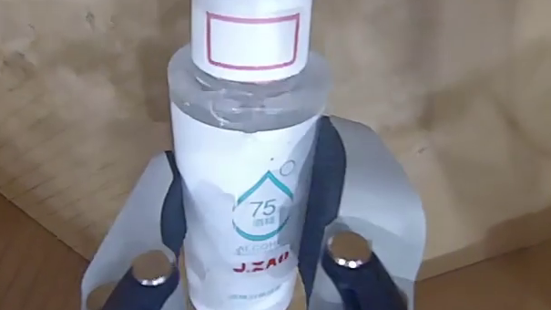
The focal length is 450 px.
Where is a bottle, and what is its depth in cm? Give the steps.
Position in the image: (249, 89)
Opposite edges: (168, 83), (329, 83)
Apparent size = 329 - 168 = 161 px
Physical size: about 3.5 cm
Distance = focal length * physical size / apparent size = 450 * 3.5 / 161 = 9.8 cm
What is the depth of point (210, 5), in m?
0.083
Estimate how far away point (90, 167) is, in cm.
15.6
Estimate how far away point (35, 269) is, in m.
0.162
